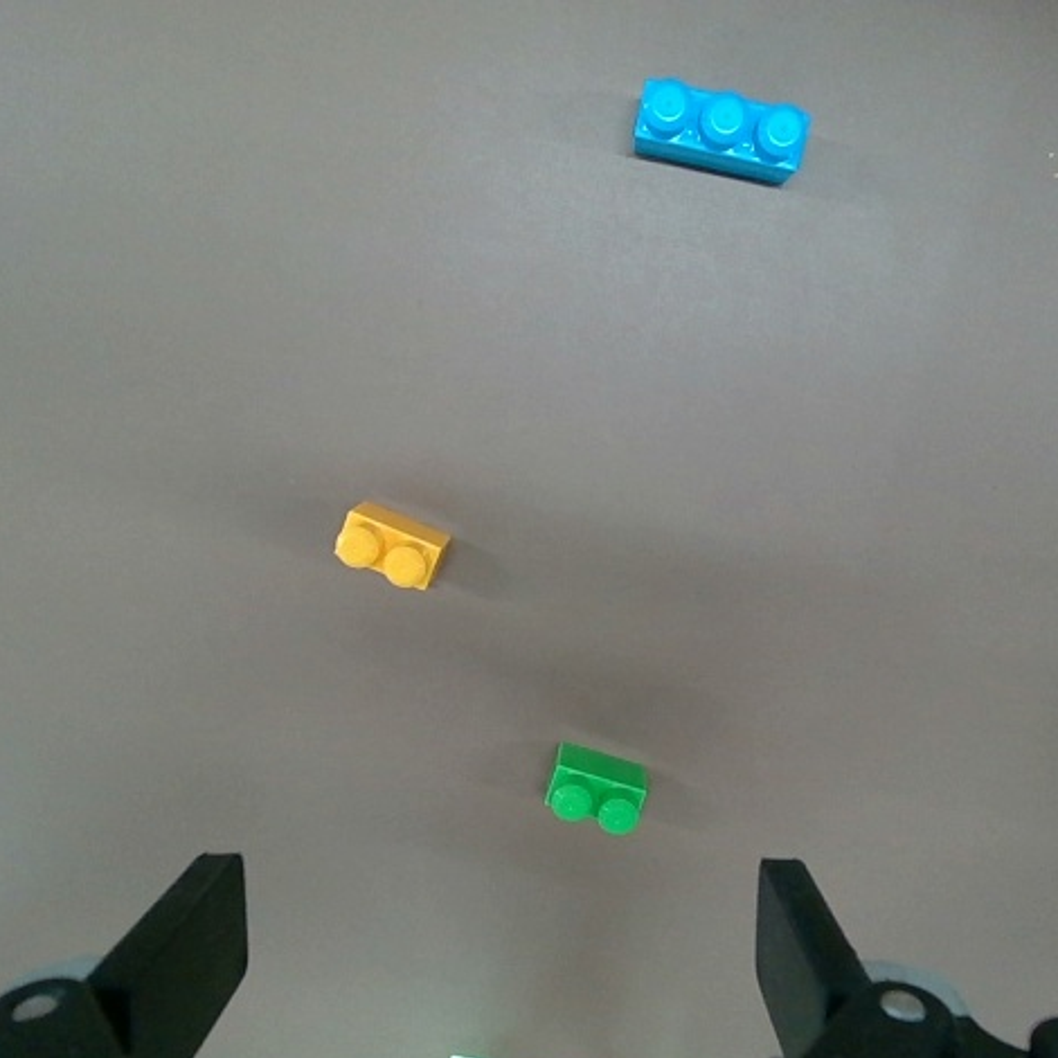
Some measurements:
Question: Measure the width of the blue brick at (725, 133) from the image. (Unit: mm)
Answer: 43 millimeters

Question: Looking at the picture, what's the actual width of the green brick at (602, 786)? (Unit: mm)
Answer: 63 millimeters

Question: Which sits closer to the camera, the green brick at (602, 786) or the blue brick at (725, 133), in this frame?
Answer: the blue brick

